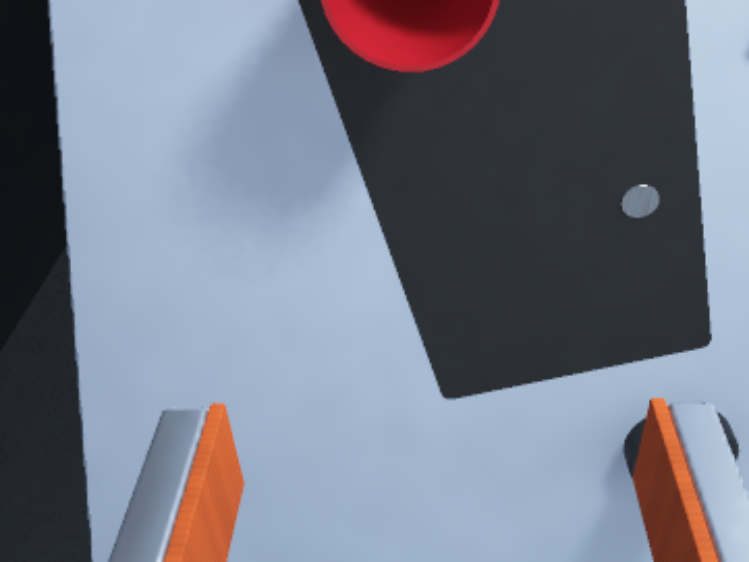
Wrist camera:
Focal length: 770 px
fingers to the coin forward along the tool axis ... 0.337 m
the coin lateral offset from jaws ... right: 0.137 m
